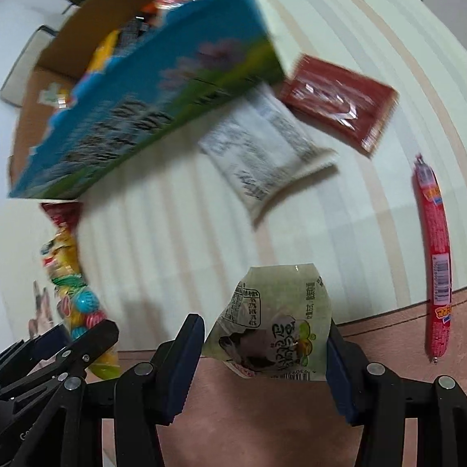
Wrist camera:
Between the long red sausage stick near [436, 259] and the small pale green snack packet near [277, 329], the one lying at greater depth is the long red sausage stick.
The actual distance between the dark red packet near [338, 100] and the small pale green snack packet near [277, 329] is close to 0.160 m.
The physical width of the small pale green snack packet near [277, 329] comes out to 0.049 m.
